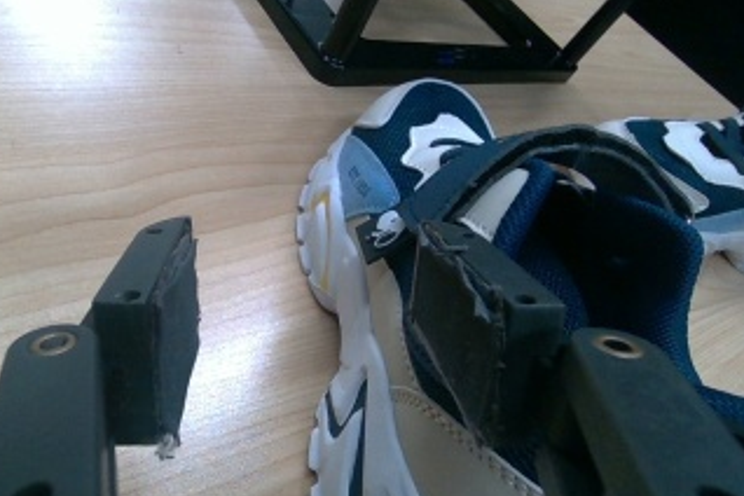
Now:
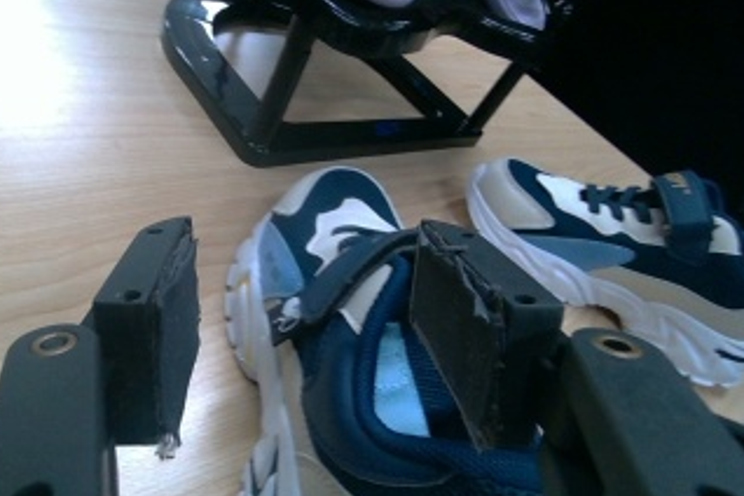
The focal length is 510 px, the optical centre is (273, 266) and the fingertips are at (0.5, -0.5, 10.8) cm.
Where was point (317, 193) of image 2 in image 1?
[407, 105]
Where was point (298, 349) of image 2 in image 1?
[394, 270]
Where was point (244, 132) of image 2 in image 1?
[318, 45]
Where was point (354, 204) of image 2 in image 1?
[449, 120]
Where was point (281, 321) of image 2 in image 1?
[377, 236]
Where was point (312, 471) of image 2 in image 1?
[414, 407]
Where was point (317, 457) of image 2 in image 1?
[422, 391]
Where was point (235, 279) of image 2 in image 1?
[308, 200]
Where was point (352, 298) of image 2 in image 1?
[475, 205]
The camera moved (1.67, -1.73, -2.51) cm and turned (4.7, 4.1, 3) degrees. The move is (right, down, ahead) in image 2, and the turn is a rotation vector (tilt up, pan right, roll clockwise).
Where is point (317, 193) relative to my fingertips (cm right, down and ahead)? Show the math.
In image 1: (407, 105)
Lens distortion: small
Without the rotation = (407, 105) rotated by (-4.7, -4.1, -3) degrees = (359, 146)
Parallax in y = 146 - 193 = -47 px
Pixels from centre = 146 - 266 = -120 px
Depth = (focal length * move down - pixels from centre * move ahead) / parallax = (510 * (-1.73) - (-120) * (-2.51)) / (-47) = (-882.3 - 301.2) / (-47) = -1183.5 / (-47) = 25.2 cm
Right of the camera = (x - centre x) * depth / focal length = (317 - 273) * 25.2 / 510 = 2.2 cm
Down from the camera = (y - centre y) * depth / focal length = (193 - 266) * 25.2 / 510 = -3.6 cm
From the fingertips = (right, down, depth) - fingertips = (2.2, -3.6, 25.2) - (0.5, -0.5, 10.8) = (1.7, -3.1, 14.4) cm
Between the fingers? no
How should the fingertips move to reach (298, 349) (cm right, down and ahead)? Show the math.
In image 1: (394, 270)
Lens distortion: small
Without the rotation = (394, 270) rotated by (-4.7, -4.1, -3) degrees = (358, 306)
Parallax in x = 358 - 298 = 60 px
Pixels from centre = 358 - 273 = 85 px
Depth = (focal length * move right - pixels from centre * move ahead) / parallax = (510 * 1.67 - 85 * (-2.51)) / 60 = (851.7 - (-213.35)) / 60 = 1065.05 / 60 = 17.8 cm
Right of the camera = (x - centre x) * depth / focal length = (298 - 273) * 17.8 / 510 = 0.9 cm
Down from the camera = (y - centre y) * depth / focal length = (349 - 266) * 17.8 / 510 = 2.9 cm
From the fingertips = (right, down, depth) - fingertips = (0.9, 2.9, 17.8) - (0.5, -0.5, 10.8) = (0.4, 3.4, 7.0) cm
Between the fingers? no
